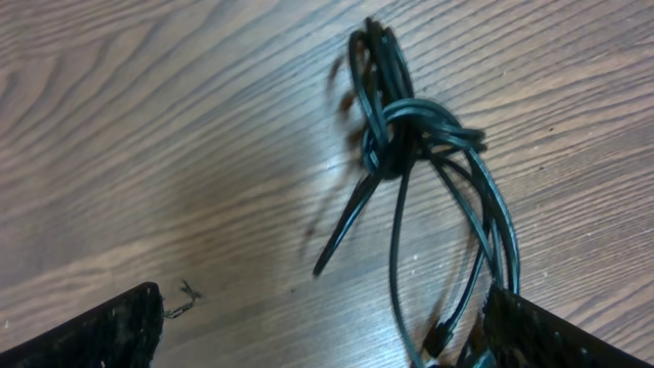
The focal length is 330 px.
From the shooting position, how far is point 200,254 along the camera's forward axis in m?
0.221

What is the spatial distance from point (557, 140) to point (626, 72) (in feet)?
0.220

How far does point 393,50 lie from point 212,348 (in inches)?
8.90

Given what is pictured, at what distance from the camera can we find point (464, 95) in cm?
22.3

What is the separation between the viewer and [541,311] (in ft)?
0.249

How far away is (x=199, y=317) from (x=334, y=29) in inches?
8.33

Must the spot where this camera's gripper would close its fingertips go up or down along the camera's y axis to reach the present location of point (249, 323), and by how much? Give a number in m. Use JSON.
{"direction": "down", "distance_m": 0.062}

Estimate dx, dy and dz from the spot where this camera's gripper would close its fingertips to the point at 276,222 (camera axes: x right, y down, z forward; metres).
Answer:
(-0.034, -0.009, 0.127)

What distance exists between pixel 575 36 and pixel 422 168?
13.8 cm

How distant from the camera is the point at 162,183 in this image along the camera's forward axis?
21.5cm

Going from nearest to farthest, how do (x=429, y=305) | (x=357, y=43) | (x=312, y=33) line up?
(x=357, y=43), (x=312, y=33), (x=429, y=305)

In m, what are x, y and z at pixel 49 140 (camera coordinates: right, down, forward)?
(-0.176, -0.028, 0.208)

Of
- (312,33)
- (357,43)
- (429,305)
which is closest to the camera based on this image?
(357,43)

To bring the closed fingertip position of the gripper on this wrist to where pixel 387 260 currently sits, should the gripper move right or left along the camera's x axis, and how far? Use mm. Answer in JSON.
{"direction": "right", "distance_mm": 42}

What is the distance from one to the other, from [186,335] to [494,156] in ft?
0.801

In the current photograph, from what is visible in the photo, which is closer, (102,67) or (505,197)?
(102,67)

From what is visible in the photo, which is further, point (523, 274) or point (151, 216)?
point (523, 274)

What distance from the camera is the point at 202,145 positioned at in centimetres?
21.4

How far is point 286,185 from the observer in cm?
22.0

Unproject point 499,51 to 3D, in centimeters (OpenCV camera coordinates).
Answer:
(11.5, -8.9, 22.1)

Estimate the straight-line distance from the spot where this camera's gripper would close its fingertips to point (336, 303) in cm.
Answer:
14.4

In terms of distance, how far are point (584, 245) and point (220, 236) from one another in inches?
10.18

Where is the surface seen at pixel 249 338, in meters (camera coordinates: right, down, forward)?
(-0.054, 0.107, 0.229)

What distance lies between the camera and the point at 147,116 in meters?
0.210

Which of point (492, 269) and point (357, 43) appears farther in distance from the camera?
point (492, 269)

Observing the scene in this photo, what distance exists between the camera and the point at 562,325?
69 millimetres

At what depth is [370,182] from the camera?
0.678 ft
